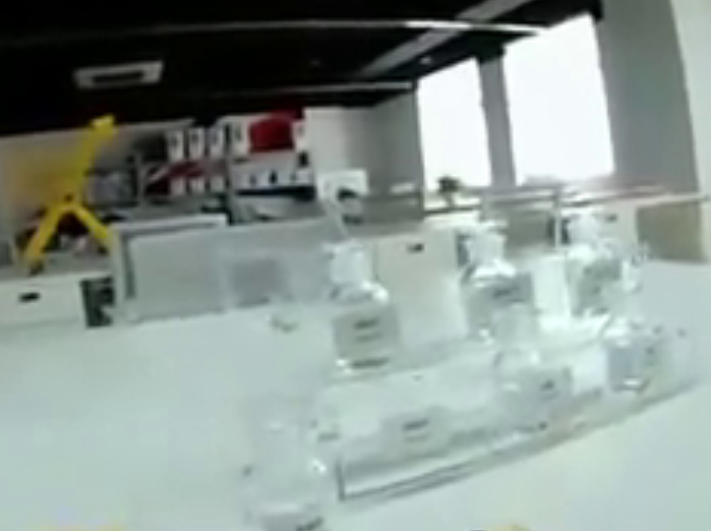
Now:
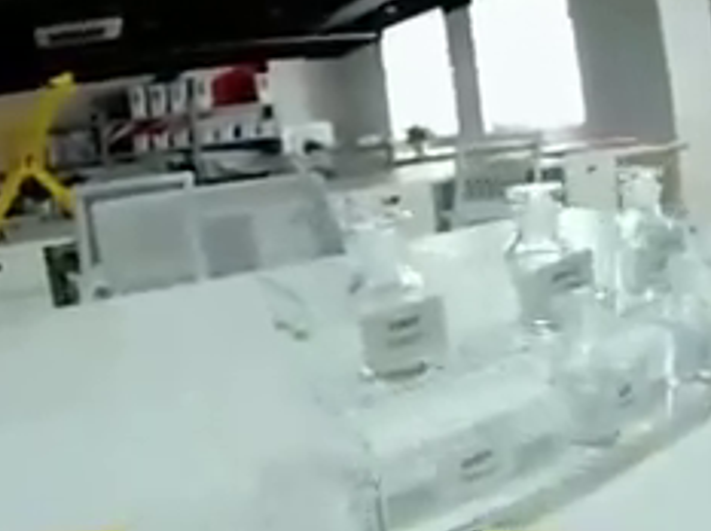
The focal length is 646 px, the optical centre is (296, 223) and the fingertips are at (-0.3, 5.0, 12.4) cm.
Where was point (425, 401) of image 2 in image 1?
[381, 387]
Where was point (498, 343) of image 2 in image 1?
[450, 348]
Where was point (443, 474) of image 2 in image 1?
[390, 439]
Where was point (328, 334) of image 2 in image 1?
[308, 329]
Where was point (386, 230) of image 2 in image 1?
[358, 253]
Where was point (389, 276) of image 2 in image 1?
[359, 288]
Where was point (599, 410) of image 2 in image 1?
[524, 402]
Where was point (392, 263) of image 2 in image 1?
[362, 279]
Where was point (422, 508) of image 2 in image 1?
[373, 464]
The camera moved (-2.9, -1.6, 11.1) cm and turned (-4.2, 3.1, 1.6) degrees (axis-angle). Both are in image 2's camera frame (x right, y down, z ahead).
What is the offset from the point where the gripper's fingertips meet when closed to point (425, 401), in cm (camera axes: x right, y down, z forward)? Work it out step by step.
Same point in image 1: (381, 387)
Lens distortion: small
Corrected for the turn = (381, 387) rotated by (4.2, -3.1, -1.6) degrees = (348, 335)
Disparity in x = 348 - 425 = -77 px
Pixels from centre = 348 - 296 = 52 px
Depth = (focal length * move right - pixels from centre * move ahead) / disparity = (646 * (-2.9) - 52 * 11.1) / (-77) = (-1873.4 - 577.2) / (-77) = -2450.6 / (-77) = 31.8 cm
Right of the camera ≈ 6.6 cm
Down from the camera ≈ 9.1 cm
Offset = (right, down, depth) - fingertips = (6.6, 9.1, 31.8) - (-0.3, 5.0, 12.4) = (6.9, 4.1, 19.4) cm
Between the fingers? no
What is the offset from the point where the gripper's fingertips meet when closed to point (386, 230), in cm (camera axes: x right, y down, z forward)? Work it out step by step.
Same point in image 1: (358, 253)
Lens distortion: small
Corrected for the turn = (358, 253) rotated by (4.2, -3.1, -1.6) degrees = (323, 204)
Disparity in x = 323 - 386 = -63 px
Pixels from centre = 323 - 296 = 27 px
Depth = (focal length * move right - pixels from centre * move ahead) / disparity = (646 * (-2.9) - 27 * 11.1) / (-63) = (-1873.4 - 299.7) / (-63) = -2173.1 / (-63) = 34.5 cm
Right of the camera = (x - centre x) * depth / focal length = (386 - 296) * 34.5 / 646 = 4.8 cm
Down from the camera = (y - centre y) * depth / focal length = (230 - 223) * 34.5 / 646 = 0.4 cm
Offset = (right, down, depth) - fingertips = (4.8, 0.4, 34.5) - (-0.3, 5.0, 12.4) = (5.1, -4.6, 22.1) cm
Between the fingers? no
